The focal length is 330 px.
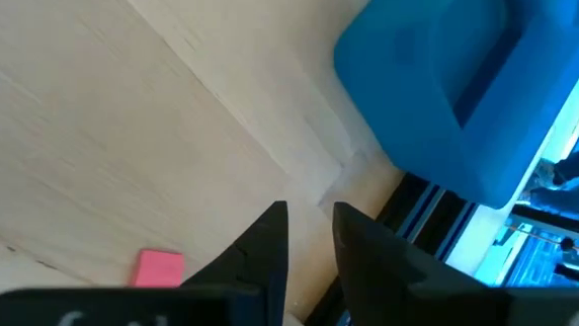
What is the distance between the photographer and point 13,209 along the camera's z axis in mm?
115

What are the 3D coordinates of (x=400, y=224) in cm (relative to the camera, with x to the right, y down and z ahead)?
(7.2, 4.0, 21.6)

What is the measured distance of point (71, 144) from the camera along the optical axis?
0.121 meters

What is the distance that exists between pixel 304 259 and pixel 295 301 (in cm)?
2.7

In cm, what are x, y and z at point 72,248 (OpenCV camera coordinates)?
(-8.7, 3.4, 12.8)

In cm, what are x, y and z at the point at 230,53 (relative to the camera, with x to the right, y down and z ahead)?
(-2.7, -5.0, 14.8)

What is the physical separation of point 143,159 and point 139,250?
0.041 meters

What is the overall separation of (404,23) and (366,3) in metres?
0.058

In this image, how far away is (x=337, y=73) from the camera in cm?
18.4

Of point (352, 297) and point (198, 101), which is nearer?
point (352, 297)

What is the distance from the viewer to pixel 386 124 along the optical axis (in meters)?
0.188

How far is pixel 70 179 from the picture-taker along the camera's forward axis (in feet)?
0.405

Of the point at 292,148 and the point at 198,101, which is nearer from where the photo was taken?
the point at 198,101

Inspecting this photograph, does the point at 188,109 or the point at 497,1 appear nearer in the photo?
the point at 188,109

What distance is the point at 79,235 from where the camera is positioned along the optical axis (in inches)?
5.08

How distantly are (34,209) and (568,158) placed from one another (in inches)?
100.32

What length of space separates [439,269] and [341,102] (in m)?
0.138

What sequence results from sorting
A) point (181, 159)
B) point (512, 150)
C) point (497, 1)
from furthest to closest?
point (497, 1)
point (512, 150)
point (181, 159)

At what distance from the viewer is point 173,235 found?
0.151 metres

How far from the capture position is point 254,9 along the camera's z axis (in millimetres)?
151

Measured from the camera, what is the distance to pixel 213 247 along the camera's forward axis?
16.3cm

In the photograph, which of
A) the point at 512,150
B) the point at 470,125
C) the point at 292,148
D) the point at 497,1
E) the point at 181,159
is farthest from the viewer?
the point at 497,1

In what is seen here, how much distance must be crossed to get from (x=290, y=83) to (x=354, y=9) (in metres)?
0.059
